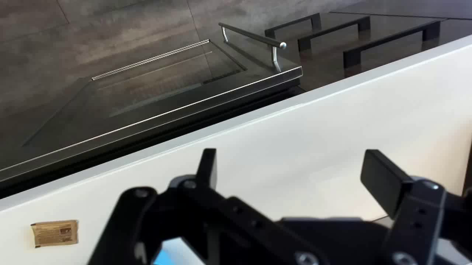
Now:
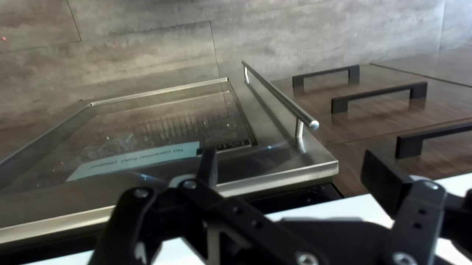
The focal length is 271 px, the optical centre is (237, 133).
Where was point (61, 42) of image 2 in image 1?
[50, 27]
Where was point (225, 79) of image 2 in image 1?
[206, 41]
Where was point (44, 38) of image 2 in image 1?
[33, 25]
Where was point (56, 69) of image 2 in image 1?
[50, 53]
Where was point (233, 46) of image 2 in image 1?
[208, 11]
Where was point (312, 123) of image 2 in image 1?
[281, 44]
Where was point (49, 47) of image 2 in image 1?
[39, 33]
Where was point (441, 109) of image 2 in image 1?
[380, 34]
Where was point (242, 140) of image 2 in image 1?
[234, 71]
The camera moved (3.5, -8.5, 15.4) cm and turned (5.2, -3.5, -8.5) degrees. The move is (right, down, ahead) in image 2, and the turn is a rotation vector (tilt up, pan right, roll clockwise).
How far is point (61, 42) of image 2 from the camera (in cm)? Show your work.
Same point in image 1: (50, 27)
Lens distortion: small
Without the rotation = (50, 27) rotated by (-5.2, 3.5, 8.5) degrees = (94, 35)
Shift in x = 94 - 61 = 33 px
Pixels from centre = 94 - 237 = -143 px
Depth = (focal length × move right - pixels from centre × move ahead) / shift = (271 × 3.5 - (-143) × 15.4) / 33 = (948.5 - (-2202.2)) / 33 = 3150.7 / 33 = 95.5 cm
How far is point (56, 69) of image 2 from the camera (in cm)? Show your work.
Same point in image 1: (50, 53)
Lens distortion: small
Without the rotation = (50, 53) rotated by (-5.2, 3.5, 8.5) degrees = (89, 58)
Shift in x = 89 - 56 = 33 px
Pixels from centre = 89 - 237 = -148 px
Depth = (focal length × move right - pixels from centre × move ahead) / shift = (271 × 3.5 - (-148) × 15.4) / 33 = (948.5 - (-2279.2)) / 33 = 3227.7 / 33 = 97.8 cm
